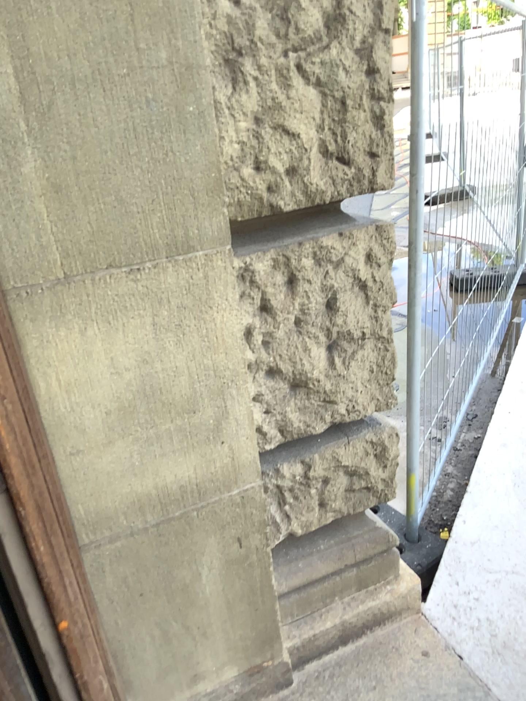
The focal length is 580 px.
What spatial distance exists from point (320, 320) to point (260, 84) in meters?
0.47

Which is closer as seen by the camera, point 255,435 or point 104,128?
point 104,128

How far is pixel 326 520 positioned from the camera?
4.72 feet

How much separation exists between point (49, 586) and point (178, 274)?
0.53 meters

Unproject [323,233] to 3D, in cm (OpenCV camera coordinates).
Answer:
(12, -24, 118)

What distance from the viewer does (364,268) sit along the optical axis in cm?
123

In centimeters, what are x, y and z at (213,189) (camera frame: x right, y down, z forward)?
(-8, -27, 97)

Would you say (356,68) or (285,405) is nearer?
(356,68)

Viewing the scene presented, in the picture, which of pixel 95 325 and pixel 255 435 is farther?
pixel 255 435

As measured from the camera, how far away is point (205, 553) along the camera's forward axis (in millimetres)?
1222

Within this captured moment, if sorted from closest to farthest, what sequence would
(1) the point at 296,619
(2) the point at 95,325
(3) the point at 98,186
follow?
(3) the point at 98,186 → (2) the point at 95,325 → (1) the point at 296,619

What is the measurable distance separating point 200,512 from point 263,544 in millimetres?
195

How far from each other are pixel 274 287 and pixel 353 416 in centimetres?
39

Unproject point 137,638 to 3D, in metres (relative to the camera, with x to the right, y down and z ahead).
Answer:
(-0.27, 0.61, 1.22)

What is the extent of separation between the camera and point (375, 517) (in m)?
1.62

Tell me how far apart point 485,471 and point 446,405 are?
38.8 inches

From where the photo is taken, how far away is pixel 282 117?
3.40 ft

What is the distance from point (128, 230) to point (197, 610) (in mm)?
835

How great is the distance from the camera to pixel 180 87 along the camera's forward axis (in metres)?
0.89

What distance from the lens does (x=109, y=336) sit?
38.6 inches

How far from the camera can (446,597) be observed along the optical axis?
5.55 ft

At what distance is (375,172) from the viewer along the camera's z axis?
117 cm

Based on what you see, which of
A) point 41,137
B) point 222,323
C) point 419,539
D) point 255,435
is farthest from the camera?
point 419,539
